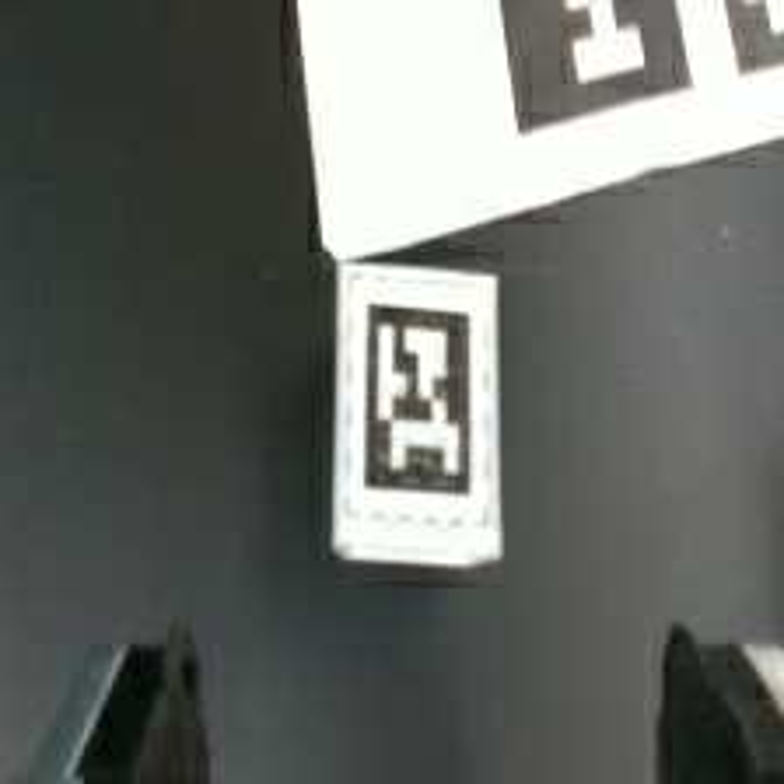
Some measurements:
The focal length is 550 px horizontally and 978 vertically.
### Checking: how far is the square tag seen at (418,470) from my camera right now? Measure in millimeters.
The square tag seen at (418,470) sits about 102 millimeters away.

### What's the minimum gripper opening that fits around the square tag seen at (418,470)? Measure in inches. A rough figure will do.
I'd put it at 1 inch.

